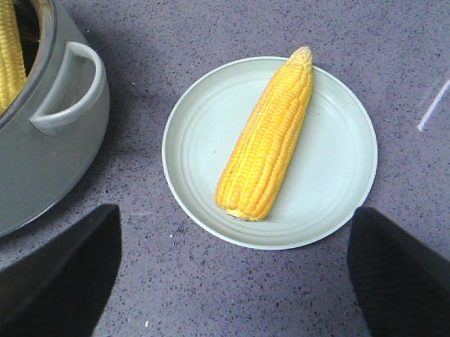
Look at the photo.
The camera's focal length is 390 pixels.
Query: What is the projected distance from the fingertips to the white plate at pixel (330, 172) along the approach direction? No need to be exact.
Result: Around 22 cm.
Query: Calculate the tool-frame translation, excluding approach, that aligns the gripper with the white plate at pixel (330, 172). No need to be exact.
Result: Right by 9 cm, down by 9 cm.
